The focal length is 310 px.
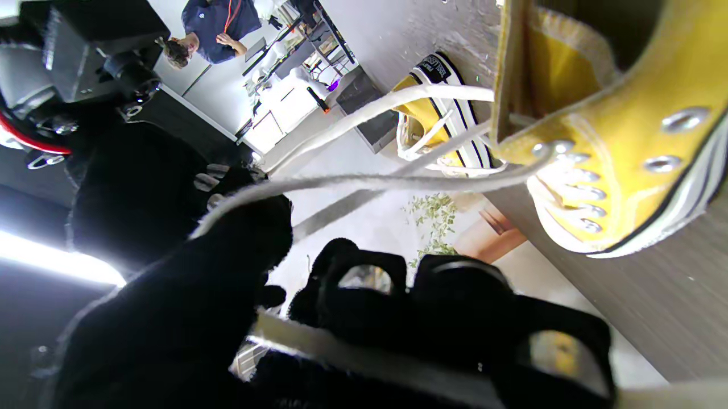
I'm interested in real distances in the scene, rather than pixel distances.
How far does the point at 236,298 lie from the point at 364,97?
2.869 ft

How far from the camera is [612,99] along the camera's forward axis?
3.12 inches

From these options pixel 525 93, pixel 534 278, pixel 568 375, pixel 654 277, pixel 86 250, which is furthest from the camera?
pixel 534 278

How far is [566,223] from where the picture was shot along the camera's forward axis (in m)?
0.160

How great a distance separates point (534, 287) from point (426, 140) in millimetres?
300

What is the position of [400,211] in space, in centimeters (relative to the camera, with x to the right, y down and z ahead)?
(10.1, -2.1, 66.3)

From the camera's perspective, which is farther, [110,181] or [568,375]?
[110,181]

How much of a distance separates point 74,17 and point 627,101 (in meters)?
0.220

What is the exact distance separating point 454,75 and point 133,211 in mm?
321

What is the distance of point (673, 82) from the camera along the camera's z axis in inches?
2.87

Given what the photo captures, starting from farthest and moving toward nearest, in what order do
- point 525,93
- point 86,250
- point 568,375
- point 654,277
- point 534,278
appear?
point 534,278
point 654,277
point 86,250
point 525,93
point 568,375

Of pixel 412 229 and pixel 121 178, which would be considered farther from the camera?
pixel 412 229

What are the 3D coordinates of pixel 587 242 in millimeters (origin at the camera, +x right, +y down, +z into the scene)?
(122, 11, 160)

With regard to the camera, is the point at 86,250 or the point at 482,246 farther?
the point at 482,246

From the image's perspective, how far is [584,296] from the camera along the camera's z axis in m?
0.417

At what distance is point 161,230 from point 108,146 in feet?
0.181

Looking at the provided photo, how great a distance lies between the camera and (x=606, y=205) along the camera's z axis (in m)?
0.124

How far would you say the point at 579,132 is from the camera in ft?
0.302

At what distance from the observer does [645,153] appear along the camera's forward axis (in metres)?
0.091

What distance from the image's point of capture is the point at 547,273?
462 millimetres

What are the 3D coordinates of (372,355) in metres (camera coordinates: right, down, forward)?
(0.005, 0.030, 0.070)

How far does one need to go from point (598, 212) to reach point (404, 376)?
12.0 centimetres

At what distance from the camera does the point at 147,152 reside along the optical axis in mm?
168
